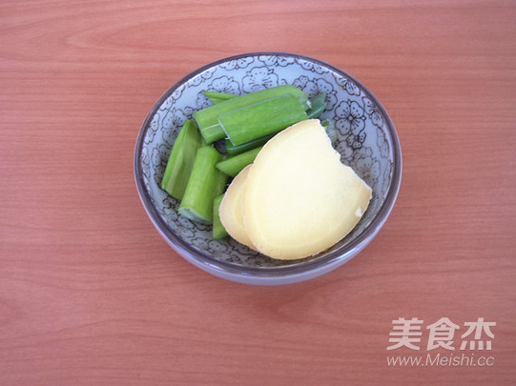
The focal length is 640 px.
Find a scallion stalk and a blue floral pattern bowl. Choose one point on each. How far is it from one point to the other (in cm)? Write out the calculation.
Scallion stalk: at (237, 103), depth: about 29.2 cm
Blue floral pattern bowl: at (352, 146), depth: about 29.2 cm
Difference in the image plane: about 5.6 cm
Depth difference = 29.2 - 29.2 = 0.0 cm
Total distance = sqrt(difference in the image plane^2 + depth difference^2) = sqrt(5.6^2 + 0.0^2) = 5.6 cm
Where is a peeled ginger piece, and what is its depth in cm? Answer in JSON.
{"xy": [297, 195], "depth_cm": 25.4}
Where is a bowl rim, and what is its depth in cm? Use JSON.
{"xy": [284, 269], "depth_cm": 23.5}
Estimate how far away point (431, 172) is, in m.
0.296
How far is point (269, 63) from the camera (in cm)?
30.0
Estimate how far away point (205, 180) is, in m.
0.276
